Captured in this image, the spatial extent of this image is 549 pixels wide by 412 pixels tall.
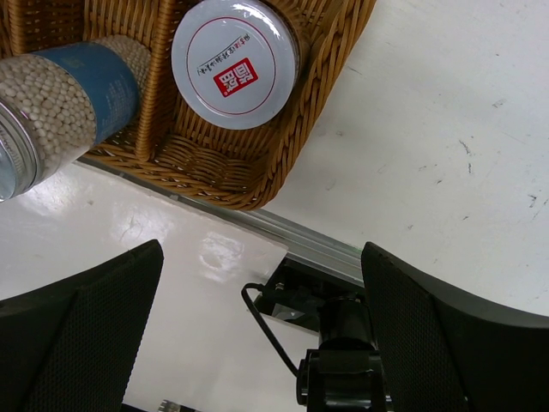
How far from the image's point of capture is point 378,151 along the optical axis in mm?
288

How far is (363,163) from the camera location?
296mm

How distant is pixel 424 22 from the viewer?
0.226 meters

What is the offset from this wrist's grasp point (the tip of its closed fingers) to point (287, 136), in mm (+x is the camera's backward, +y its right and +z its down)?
(-79, 15, -67)

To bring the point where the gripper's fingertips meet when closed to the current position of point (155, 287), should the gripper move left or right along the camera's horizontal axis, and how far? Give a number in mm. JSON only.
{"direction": "left", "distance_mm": 45}

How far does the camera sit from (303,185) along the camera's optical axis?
319 mm

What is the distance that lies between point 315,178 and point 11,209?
353 millimetres

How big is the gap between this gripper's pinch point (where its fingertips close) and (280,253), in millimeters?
225

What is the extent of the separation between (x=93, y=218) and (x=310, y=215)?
244 mm

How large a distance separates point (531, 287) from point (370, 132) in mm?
259

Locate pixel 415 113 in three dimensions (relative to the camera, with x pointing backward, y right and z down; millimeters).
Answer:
(-264, 112, -77)

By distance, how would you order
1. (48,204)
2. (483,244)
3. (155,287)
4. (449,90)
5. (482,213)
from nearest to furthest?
(155,287), (449,90), (482,213), (483,244), (48,204)

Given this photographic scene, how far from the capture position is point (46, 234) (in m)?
0.406

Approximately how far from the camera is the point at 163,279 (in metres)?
0.427

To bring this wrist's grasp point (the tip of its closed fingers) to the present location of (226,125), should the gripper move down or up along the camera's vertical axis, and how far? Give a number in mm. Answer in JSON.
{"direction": "up", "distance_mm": 62}

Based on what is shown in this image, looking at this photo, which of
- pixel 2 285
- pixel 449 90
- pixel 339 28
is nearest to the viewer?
pixel 339 28

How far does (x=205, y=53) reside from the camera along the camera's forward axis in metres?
0.159

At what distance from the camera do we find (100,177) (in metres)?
0.339

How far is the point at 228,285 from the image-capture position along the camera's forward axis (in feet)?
1.368

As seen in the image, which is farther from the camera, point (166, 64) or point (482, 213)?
point (482, 213)

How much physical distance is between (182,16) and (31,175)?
0.418ft

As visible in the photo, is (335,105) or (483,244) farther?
(483,244)

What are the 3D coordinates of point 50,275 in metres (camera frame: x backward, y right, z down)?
(-0.458, -0.309, 0.088)

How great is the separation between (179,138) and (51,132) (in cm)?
13.3

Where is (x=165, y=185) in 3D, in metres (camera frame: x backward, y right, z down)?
(-0.261, -0.085, -0.020)

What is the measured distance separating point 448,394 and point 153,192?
12.79 inches
